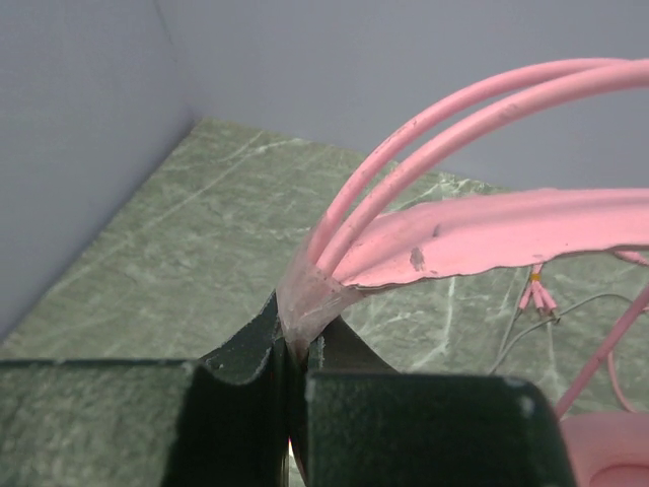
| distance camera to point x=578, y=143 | 48 cm |
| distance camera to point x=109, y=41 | 50 cm |
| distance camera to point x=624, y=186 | 50 cm |
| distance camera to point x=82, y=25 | 46 cm |
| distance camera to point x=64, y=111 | 47 cm |
